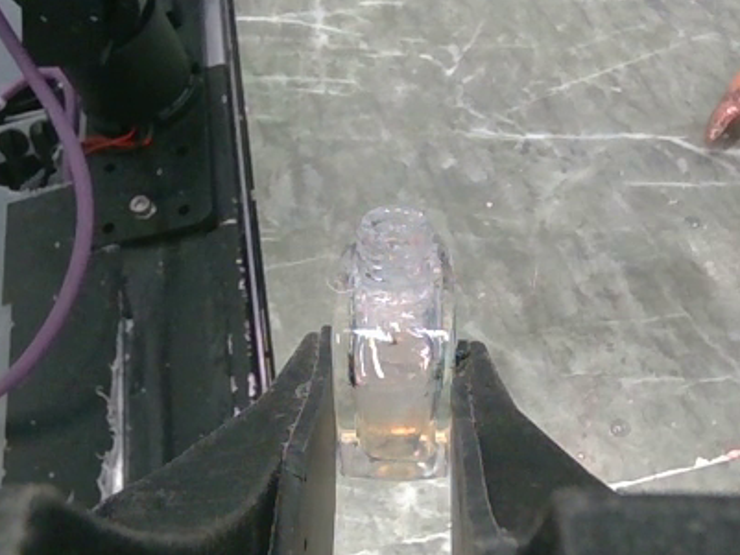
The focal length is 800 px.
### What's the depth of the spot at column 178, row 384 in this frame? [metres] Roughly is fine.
0.38 metres

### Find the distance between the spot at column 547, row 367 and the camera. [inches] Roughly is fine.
14 inches

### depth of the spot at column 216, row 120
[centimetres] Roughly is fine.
45 centimetres

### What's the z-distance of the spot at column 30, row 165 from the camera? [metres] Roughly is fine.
0.45 metres

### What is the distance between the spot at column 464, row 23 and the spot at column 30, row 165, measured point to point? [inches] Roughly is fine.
10 inches

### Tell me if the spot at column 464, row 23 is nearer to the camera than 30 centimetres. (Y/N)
N

